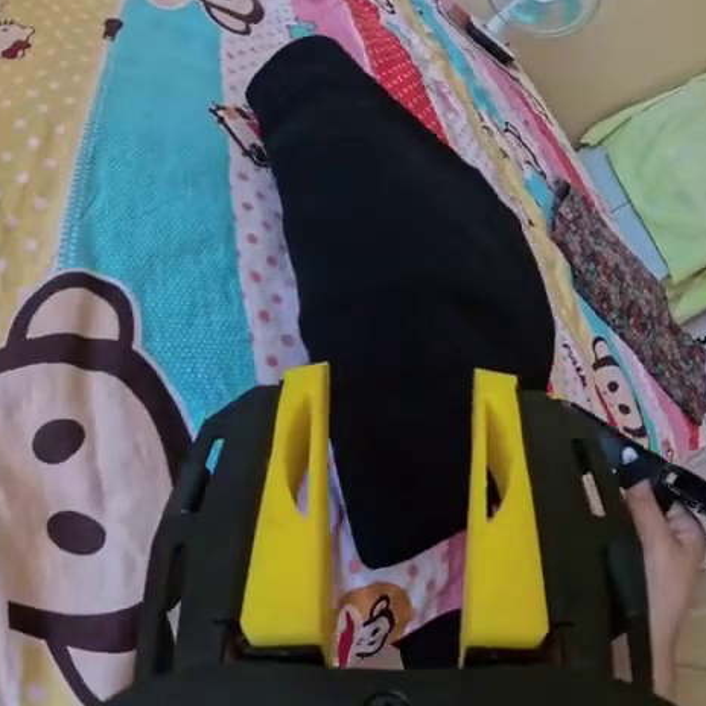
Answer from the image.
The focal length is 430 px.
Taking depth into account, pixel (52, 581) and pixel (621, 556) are 17.5 cm apart.
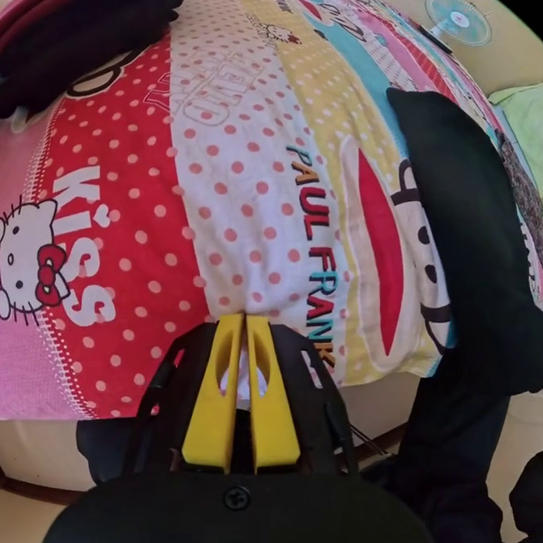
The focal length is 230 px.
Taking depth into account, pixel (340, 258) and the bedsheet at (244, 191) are 7.9 cm apart.
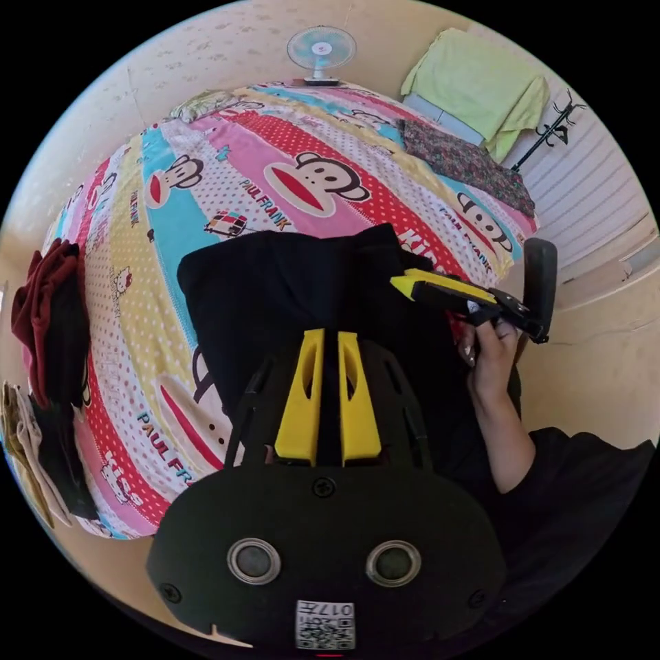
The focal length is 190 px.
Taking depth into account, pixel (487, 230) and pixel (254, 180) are 51.2 cm apart.
